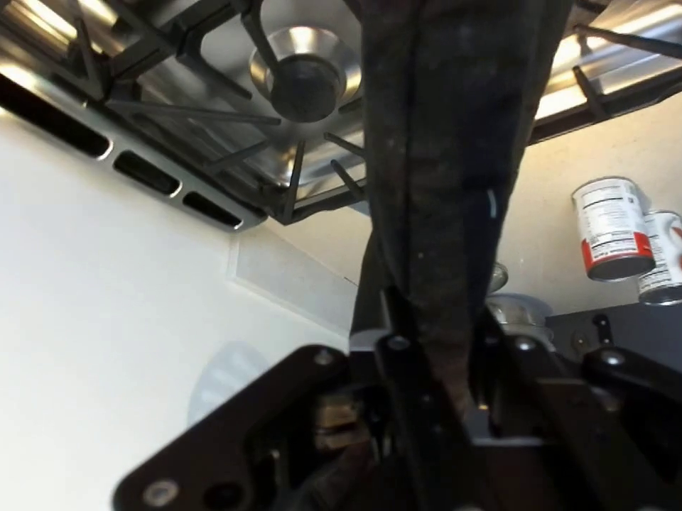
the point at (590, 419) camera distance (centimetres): 9
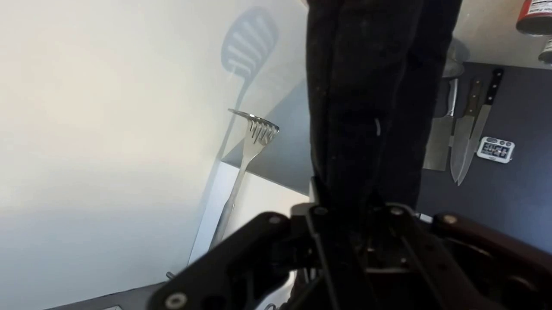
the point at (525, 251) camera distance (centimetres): 10
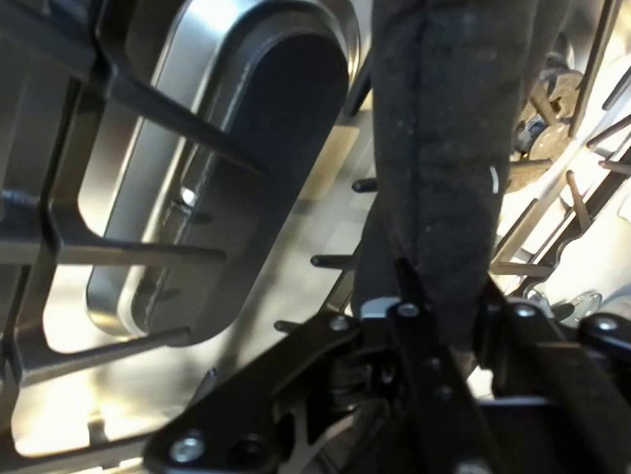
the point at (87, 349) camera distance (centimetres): 25
